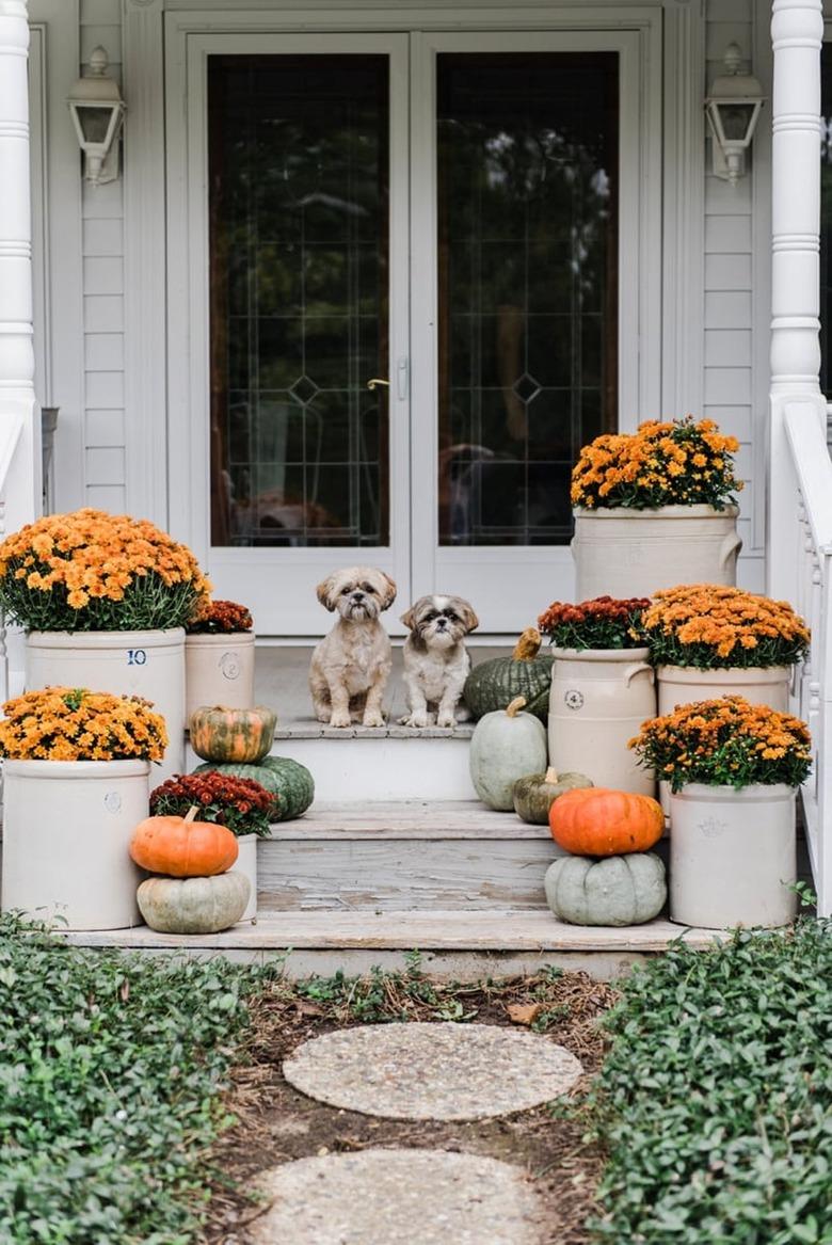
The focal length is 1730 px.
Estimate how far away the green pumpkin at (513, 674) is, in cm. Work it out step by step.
Edges: (535, 629), (535, 716)
True size ≈ 27.2 cm
Size in the image = 716 − 629 = 87 px
Distance from the camera = focal length × true size ÷ size in the image = 1730 × 27.2 ÷ 87 = 540.9 cm
